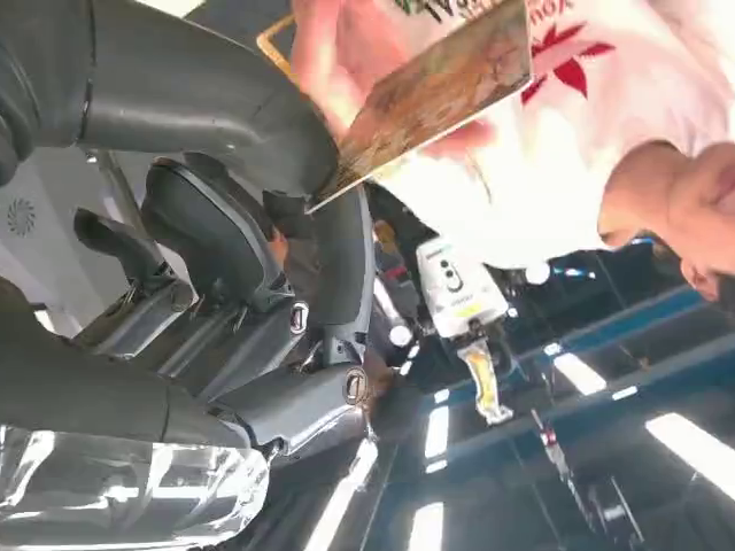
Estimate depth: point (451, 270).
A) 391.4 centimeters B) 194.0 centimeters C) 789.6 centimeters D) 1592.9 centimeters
B)

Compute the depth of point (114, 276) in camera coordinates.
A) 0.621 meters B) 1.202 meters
B)

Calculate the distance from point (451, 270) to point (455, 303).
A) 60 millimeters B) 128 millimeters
B)

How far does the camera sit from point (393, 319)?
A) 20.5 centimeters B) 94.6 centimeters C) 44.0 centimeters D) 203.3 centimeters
D)

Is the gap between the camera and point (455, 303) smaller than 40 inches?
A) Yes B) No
B)

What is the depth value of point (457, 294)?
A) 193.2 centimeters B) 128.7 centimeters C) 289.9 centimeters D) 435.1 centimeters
A)

